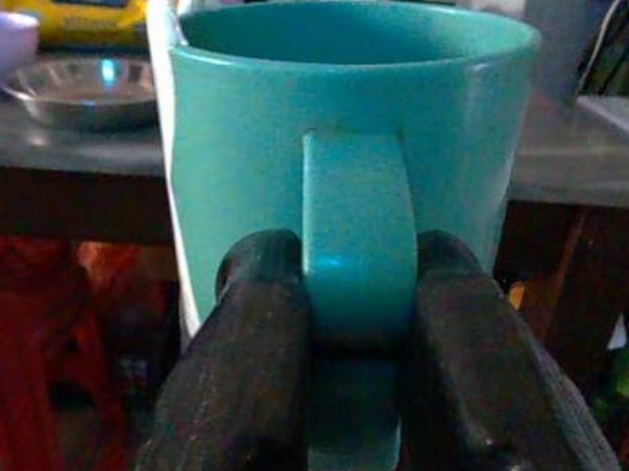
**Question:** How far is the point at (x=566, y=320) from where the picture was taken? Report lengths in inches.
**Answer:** 21.5

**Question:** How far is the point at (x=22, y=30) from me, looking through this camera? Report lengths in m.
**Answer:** 0.513

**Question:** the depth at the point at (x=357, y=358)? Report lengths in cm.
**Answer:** 8.1

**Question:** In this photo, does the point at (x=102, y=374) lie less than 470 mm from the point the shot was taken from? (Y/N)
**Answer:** N

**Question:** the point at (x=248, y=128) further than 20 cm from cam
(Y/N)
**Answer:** N

